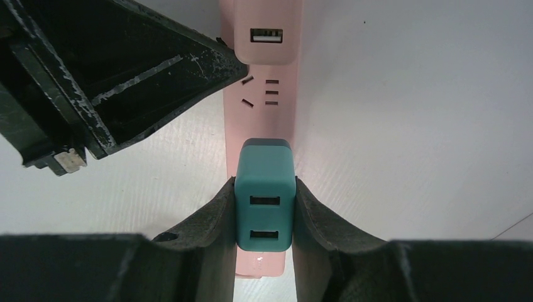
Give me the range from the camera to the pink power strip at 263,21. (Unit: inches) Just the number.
4
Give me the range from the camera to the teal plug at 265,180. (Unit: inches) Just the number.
5
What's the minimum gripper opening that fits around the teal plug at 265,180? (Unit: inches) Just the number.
1
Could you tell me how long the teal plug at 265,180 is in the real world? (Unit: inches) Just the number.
2
